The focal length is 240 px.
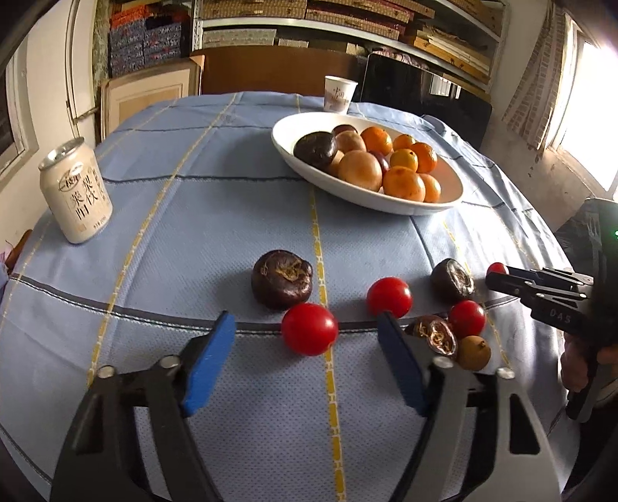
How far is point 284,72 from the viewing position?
0.982 metres

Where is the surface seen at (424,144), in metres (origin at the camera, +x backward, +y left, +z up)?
(-0.275, -0.165, 0.153)

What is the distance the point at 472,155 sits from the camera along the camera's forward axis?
472mm

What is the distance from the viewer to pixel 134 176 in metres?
0.228

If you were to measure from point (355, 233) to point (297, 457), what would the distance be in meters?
0.180

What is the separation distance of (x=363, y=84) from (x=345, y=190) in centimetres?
119.1

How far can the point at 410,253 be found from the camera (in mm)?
205

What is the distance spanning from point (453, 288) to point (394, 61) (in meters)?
1.328

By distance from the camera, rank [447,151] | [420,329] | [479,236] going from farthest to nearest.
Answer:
[447,151] > [479,236] > [420,329]

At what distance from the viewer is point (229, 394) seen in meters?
0.112

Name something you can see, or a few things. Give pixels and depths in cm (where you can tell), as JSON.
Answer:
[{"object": "paper cup", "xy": [339, 99], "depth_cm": 42.8}, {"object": "big dark fruit", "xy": [281, 280], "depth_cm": 14.4}, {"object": "tan fruit", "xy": [474, 352], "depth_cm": 11.9}, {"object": "red tomato", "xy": [309, 328], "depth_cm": 12.1}, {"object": "drink can", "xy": [75, 191]}]

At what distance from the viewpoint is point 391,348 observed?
0.300 ft

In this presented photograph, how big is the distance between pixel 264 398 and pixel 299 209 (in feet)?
0.538

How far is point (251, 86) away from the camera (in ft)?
3.316

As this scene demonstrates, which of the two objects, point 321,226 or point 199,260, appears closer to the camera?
point 199,260

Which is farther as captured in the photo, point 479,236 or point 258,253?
point 479,236

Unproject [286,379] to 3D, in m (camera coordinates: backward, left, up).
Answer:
(-0.123, 0.011, -0.072)

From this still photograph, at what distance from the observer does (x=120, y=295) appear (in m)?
0.137
